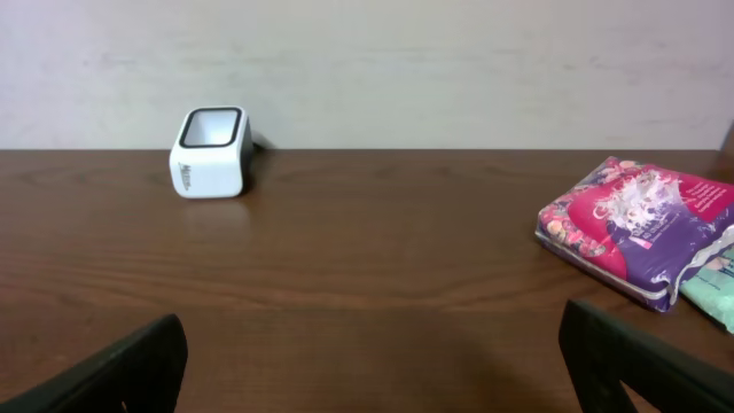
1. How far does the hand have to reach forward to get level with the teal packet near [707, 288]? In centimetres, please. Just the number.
17.9
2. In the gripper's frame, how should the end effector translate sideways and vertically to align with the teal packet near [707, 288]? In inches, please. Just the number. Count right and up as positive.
[+11.1, -4.6]
